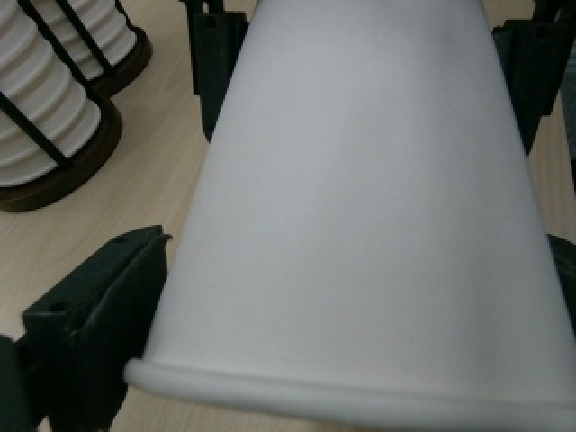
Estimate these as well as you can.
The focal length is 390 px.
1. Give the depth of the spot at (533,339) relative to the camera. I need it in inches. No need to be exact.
2 in
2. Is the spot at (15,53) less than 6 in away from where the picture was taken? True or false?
false
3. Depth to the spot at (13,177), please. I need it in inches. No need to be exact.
10 in
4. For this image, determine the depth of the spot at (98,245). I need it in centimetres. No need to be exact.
22 cm
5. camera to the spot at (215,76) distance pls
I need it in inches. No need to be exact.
4 in
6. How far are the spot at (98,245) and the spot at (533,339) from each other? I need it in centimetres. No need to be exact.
22 cm
